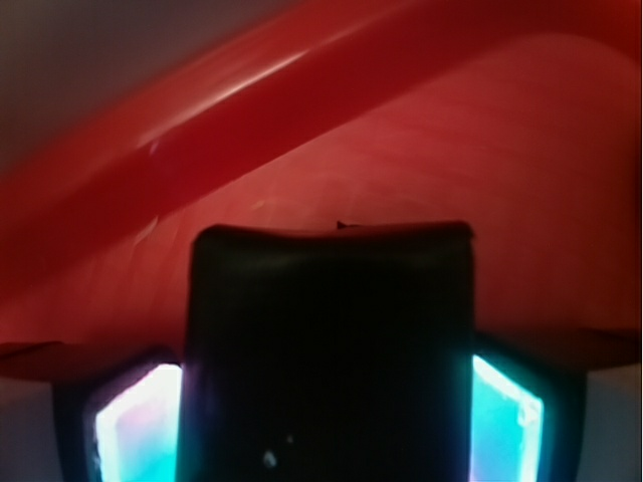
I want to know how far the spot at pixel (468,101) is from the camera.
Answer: 7.9 centimeters.
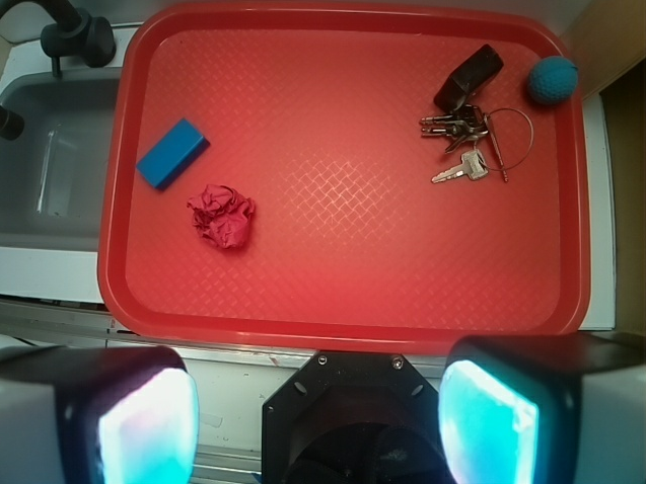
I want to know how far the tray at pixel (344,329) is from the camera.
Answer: 27.4 centimeters.
